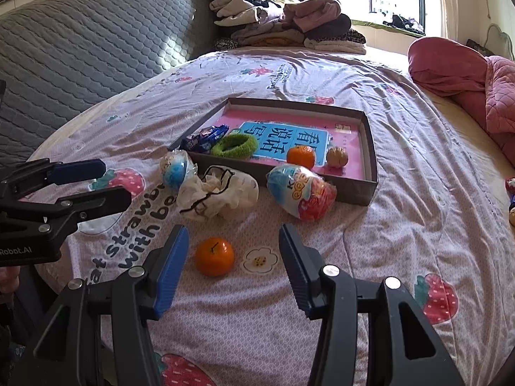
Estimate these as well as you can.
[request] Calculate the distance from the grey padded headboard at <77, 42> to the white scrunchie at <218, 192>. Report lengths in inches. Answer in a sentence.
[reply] The distance from the grey padded headboard at <77, 42> to the white scrunchie at <218, 192> is 34.4 in.
